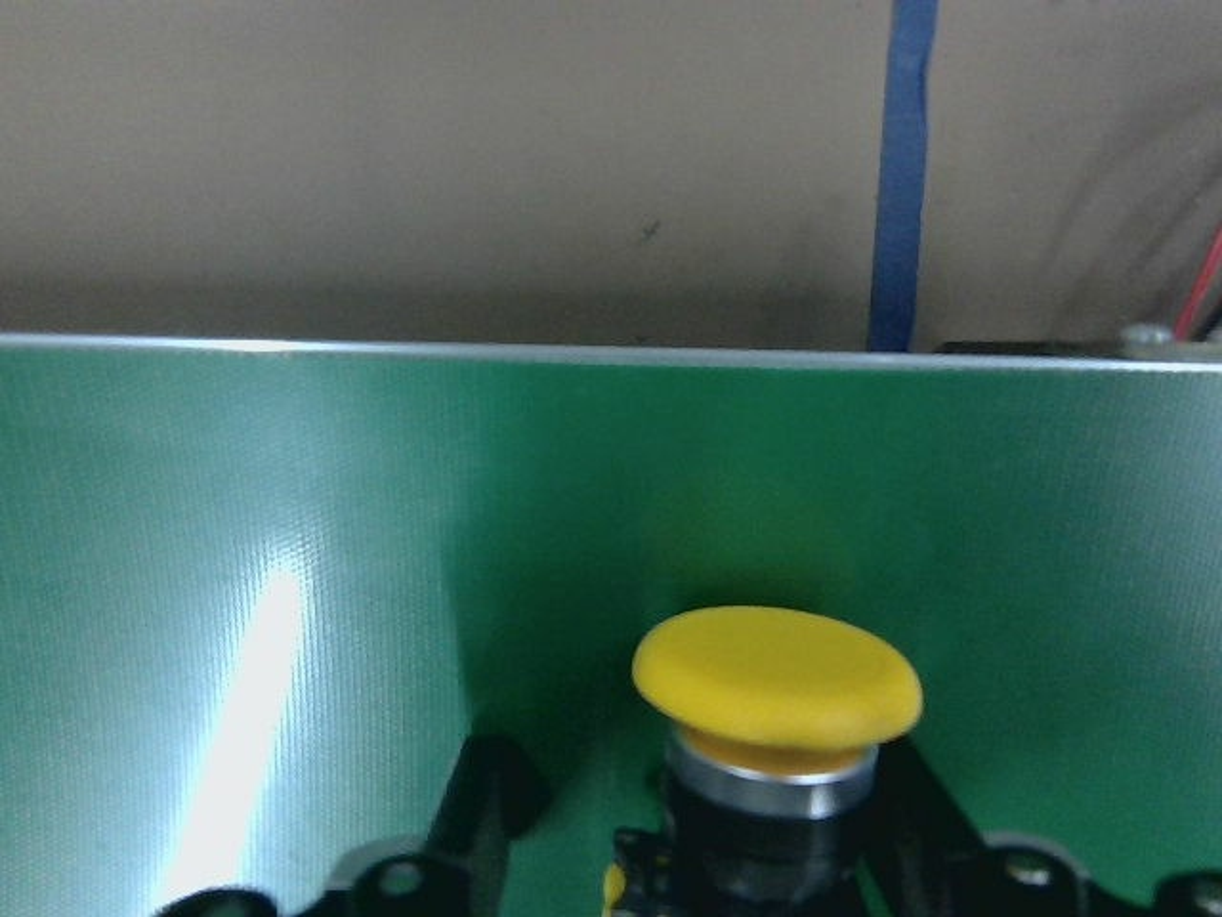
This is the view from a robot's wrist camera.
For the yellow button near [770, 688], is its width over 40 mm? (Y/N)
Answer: N
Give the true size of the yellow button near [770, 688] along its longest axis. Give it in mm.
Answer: 38 mm
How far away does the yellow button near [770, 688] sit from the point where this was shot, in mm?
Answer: 112 mm
